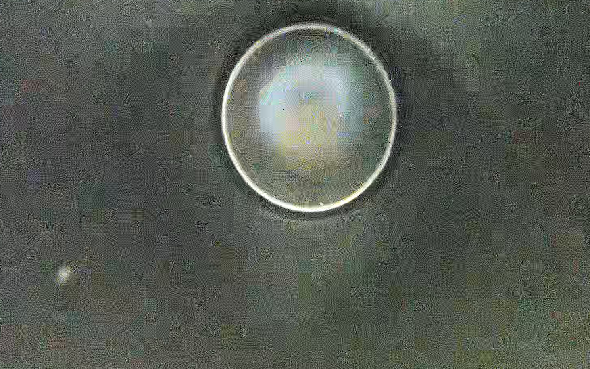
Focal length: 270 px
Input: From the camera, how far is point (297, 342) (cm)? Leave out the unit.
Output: 7.4
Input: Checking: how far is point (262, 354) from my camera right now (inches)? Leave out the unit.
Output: 2.8
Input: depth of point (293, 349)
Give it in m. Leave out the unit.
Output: 0.073
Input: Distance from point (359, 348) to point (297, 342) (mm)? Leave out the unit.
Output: 16
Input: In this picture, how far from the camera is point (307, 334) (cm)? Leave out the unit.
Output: 7.6
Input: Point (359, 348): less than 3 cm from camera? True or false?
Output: False
